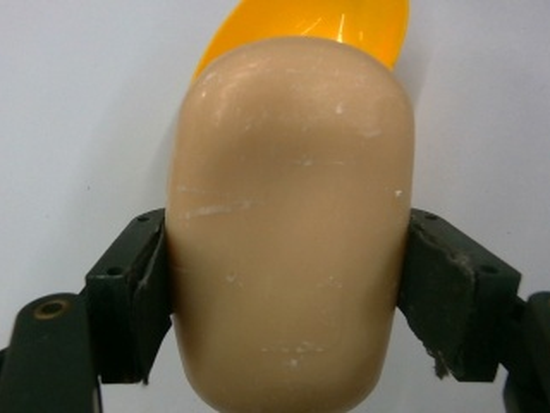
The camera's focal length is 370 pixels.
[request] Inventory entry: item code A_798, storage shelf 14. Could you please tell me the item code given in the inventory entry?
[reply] A_798
[request] depth check: the point at [88, 269] vs the smooth block at [293, 233], which is farther
[reply] the point at [88, 269]
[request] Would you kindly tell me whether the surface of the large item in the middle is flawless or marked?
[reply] Its surface is marked with several small, pale scuffs.
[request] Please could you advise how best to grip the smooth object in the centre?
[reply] Gently but firmly, by both sides
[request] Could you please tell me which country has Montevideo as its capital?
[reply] Montevideo is the capital of Uruguay.
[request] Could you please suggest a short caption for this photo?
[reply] Gripper holding a rounded tan bar
[request] Does the point at [444, 81] or the point at [165, 224] sit farther from the camera?
[reply] the point at [444, 81]
